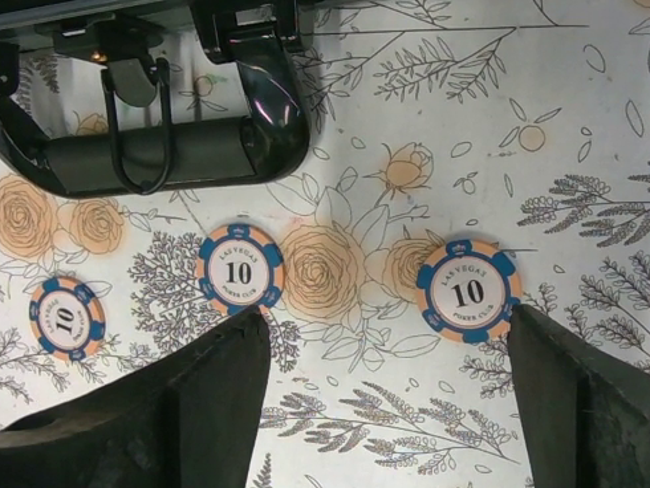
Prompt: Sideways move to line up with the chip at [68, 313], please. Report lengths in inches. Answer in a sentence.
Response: The TCP must translate sideways to align with the chip at [68, 313], by 5.8 inches left.

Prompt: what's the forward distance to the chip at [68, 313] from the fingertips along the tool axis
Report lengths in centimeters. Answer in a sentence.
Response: Along the tool axis, the chip at [68, 313] sits beyond the tool tip by 6.3 centimeters.

